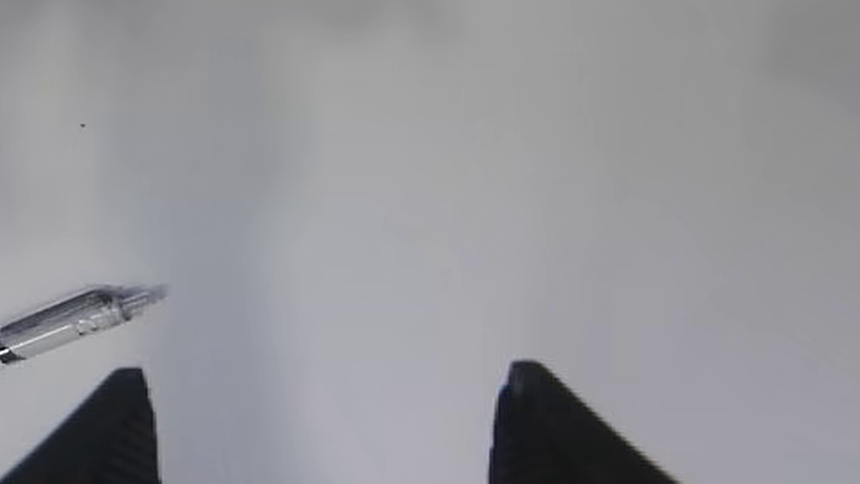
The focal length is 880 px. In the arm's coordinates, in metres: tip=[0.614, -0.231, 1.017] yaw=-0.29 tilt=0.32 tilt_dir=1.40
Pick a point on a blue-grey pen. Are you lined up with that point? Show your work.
Blue-grey pen: pixel (98, 310)
Spot straight below the gripper: (330, 204)
Gap right in the picture ≈ -0.088 m
Gap up in the picture ≈ -0.040 m
Picture right, in the arm's axes = (cos(yaw), sin(yaw)) = (cos(-0.29), sin(-0.29)) = (0.958, -0.286)
Picture up, in the arm's axes = (-sin(yaw), cos(yaw)) = (0.286, 0.958)
Move = gap right × picture right + gap up × picture up = -0.088 × (0.958, -0.286) + (-0.040) × (0.286, 0.958) = (-0.096, -0.013) m
Goal = tip + move = (0.614, -0.231) + (-0.096, -0.013) = (0.518, -0.244) m
Length of the move = √((-0.096)² + (-0.013)²) = 0.097 m
Lined up (within 0.02 m)? 0.097 ≥ 0.02, so no
